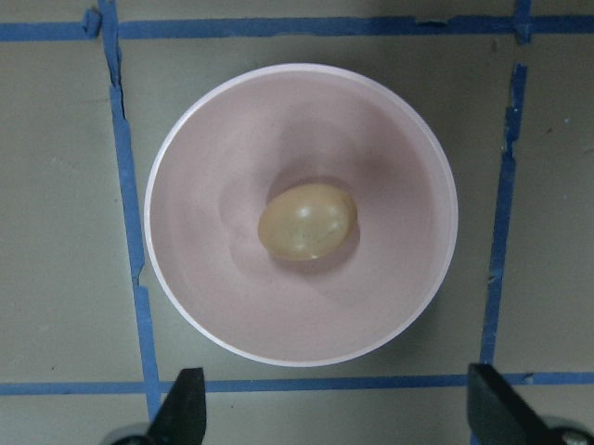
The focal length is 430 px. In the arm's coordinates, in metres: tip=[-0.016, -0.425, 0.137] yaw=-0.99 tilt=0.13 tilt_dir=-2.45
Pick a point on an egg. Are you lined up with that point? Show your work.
Egg: pixel (308, 222)
Spot straight below the gripper: (317, 270)
Offset right in the image ≈ -0.006 m
Offset up in the image ≈ 0.039 m
Image right, in the arm's axes = (cos(yaw), sin(yaw)) = (cos(-0.99), sin(-0.99)) = (0.549, -0.836)
Image up, in the arm's axes = (-sin(yaw), cos(yaw)) = (0.836, 0.549)
Move = offset right × image right + offset up × image up = -0.006 × (0.549, -0.836) + 0.039 × (0.836, 0.549) = (0.029, 0.026) m
Goal = tip + move = (-0.016, -0.425) + (0.029, 0.026) = (0.013, -0.399) m
Distance to move = √(0.029² + 0.026²) = 0.039 m
Lined up (within 0.02 m)? 0.039 ≥ 0.02, so no
